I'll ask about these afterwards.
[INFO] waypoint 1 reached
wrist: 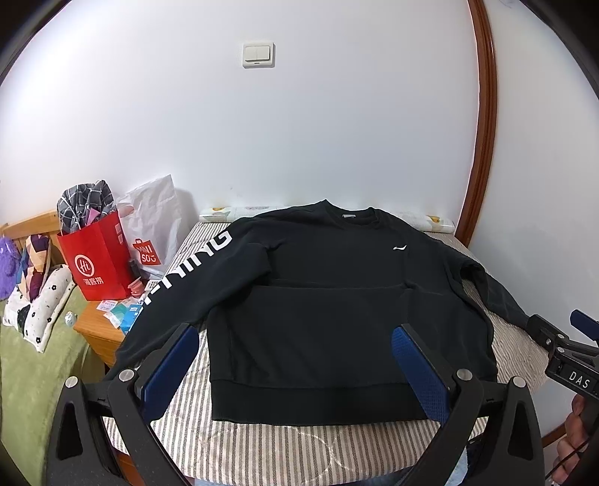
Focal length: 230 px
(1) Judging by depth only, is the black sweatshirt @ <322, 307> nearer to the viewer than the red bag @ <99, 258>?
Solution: Yes.
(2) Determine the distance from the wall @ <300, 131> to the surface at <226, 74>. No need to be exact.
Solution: 11 inches.
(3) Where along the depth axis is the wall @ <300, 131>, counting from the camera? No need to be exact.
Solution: 23 inches.
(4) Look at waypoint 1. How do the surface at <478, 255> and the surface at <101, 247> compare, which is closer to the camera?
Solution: The surface at <101, 247>.
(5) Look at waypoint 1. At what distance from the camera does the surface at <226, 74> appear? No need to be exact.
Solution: 19 inches.
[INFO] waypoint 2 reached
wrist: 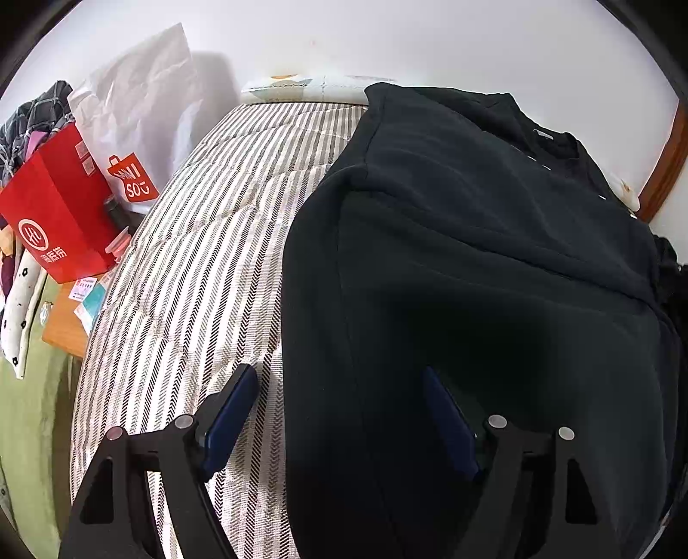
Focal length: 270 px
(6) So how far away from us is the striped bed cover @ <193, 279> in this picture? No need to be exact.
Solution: 5 inches.
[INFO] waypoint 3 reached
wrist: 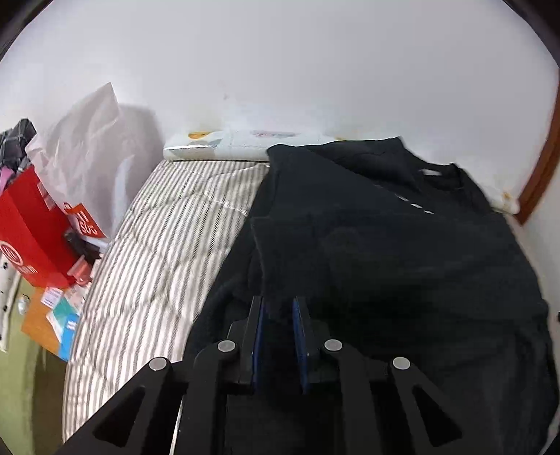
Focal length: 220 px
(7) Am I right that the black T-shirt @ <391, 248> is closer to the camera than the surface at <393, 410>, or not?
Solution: No.
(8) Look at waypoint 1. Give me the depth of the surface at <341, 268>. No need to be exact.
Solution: 20 inches.
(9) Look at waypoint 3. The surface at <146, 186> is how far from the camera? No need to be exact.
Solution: 11 inches.
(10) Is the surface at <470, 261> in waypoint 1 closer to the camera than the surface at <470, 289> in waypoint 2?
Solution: No.
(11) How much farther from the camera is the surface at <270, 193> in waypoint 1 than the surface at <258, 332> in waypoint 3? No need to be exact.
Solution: 23 inches.
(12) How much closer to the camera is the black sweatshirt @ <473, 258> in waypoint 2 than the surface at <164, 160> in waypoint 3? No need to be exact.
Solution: 8 inches.
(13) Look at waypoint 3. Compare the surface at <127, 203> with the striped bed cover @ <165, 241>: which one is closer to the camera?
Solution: The striped bed cover @ <165, 241>.
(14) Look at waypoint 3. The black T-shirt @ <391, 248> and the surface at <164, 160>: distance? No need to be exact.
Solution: 14 inches.
